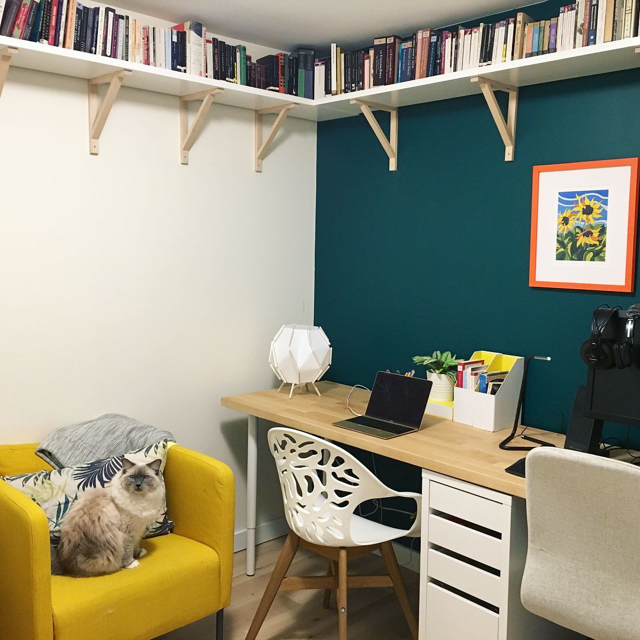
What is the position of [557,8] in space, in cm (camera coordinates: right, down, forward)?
(89, -117, 258)

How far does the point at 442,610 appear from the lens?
2271mm

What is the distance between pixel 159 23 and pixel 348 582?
2.41 meters

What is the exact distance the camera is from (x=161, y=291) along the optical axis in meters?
3.11

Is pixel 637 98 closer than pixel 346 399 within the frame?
Yes

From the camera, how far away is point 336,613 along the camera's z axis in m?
2.87

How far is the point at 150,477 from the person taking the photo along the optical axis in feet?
7.79

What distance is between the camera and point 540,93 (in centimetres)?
267

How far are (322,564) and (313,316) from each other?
1.28 metres

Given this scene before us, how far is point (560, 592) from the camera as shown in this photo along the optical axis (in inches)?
72.5

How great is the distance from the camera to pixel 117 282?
296cm

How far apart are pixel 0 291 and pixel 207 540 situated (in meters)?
1.23

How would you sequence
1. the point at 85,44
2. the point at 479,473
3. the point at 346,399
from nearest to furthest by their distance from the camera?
the point at 479,473 → the point at 85,44 → the point at 346,399

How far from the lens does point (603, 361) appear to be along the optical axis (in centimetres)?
202

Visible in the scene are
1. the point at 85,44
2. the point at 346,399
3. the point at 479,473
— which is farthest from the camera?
the point at 346,399

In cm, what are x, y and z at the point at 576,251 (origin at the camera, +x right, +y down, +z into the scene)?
(97, -26, 259)

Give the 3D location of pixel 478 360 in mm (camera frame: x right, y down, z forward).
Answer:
(655, 165, 2832)

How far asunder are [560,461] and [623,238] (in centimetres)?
109

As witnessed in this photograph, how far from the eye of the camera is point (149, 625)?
2275 millimetres

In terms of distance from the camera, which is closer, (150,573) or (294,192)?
(150,573)

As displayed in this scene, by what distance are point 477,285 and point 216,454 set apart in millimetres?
1499

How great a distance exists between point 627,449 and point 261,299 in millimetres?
1834
